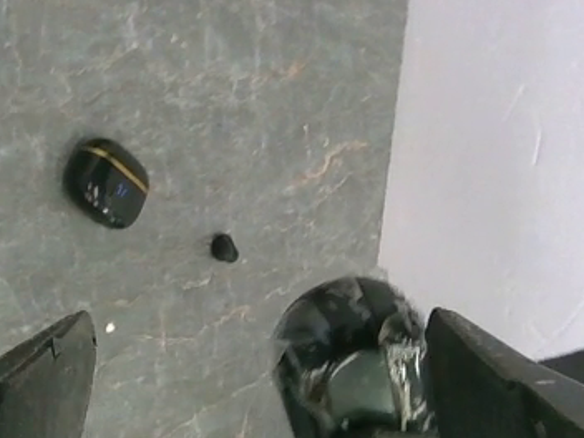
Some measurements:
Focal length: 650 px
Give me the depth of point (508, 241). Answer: 78.6 cm or so.
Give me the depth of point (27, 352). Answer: 11.5 cm or so.
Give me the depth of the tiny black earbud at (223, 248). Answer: 49.4 cm or so.
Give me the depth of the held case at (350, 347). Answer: 14.7 cm or so.
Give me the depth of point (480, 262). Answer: 79.8 cm or so.
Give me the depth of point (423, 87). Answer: 84.5 cm or so.
